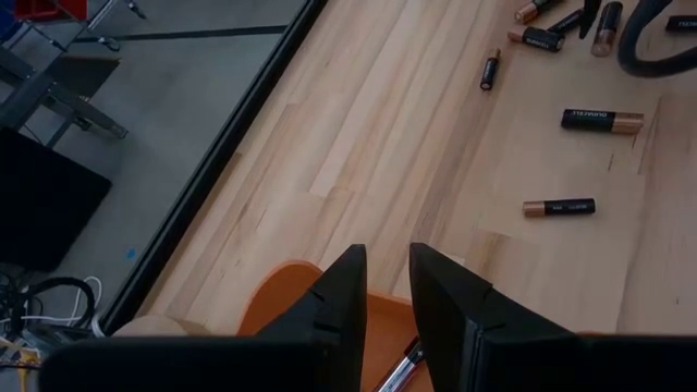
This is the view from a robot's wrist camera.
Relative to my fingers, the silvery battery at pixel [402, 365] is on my right.
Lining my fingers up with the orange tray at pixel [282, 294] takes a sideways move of 5.4 cm to the left.
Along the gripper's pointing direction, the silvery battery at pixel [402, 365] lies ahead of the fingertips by 8.0 cm.
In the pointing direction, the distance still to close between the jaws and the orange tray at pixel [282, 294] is 9.4 cm.
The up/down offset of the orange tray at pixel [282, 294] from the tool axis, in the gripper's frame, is 7.9 cm down.
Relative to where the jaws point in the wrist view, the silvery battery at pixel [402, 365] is 12.2 cm down.
